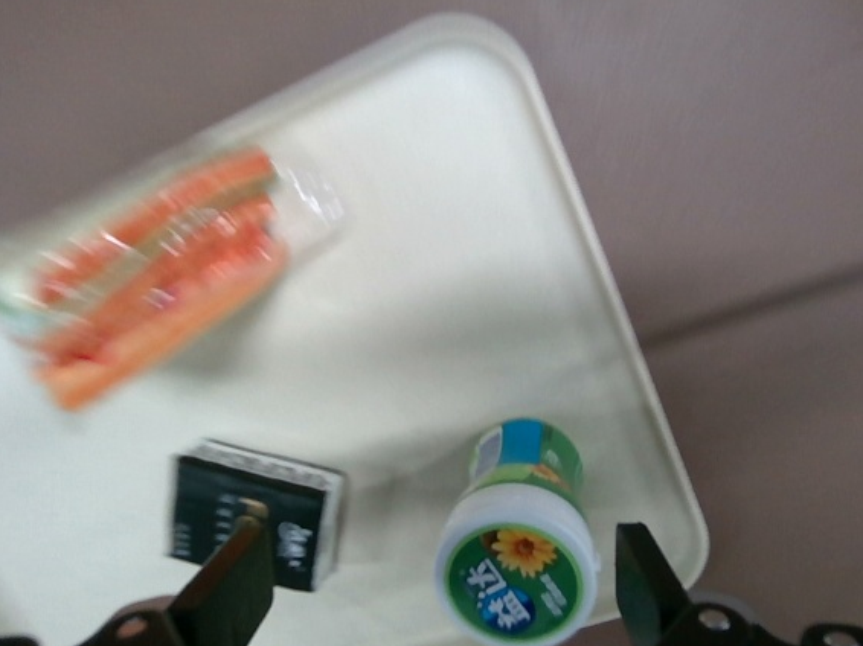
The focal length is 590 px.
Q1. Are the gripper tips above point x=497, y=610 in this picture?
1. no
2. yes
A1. 2. yes

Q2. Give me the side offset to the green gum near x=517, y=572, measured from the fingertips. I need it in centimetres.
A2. 2.0 cm to the right

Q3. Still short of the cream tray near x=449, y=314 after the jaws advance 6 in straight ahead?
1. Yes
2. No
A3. 2. No

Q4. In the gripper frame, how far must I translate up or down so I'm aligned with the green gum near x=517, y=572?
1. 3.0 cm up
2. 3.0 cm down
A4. 2. 3.0 cm down

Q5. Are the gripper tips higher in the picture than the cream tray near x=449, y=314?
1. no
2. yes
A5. 1. no

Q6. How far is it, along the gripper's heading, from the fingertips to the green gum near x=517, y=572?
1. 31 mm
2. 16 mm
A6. 1. 31 mm

